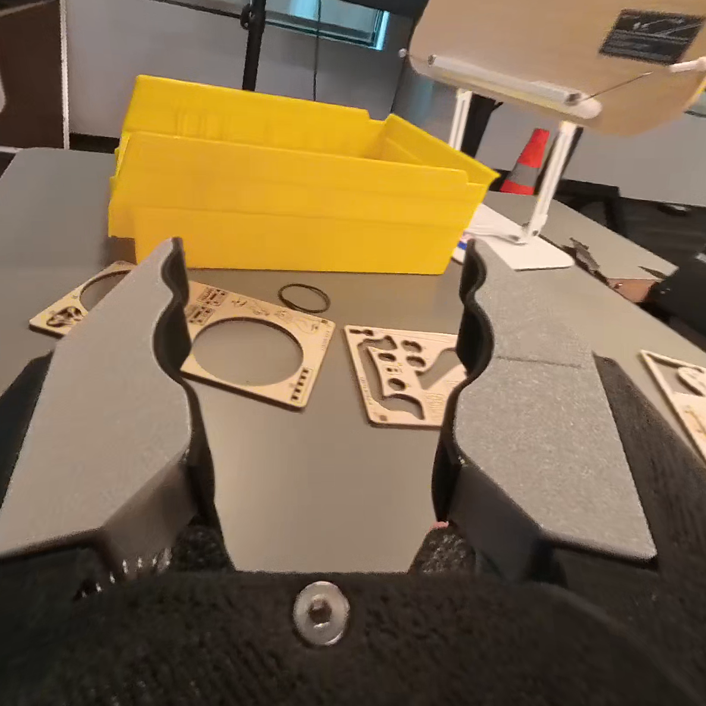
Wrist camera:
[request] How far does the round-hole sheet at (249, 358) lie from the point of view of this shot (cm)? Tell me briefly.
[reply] Roughly 28.7 centimetres from the viewpoint.
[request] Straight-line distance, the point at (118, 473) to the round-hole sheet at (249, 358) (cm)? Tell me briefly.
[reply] Looks like 21.9 centimetres.
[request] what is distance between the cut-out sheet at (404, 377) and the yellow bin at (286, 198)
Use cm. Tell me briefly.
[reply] ~15.1 centimetres
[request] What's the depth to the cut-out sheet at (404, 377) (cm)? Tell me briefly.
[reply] About 30.3 centimetres from the camera.
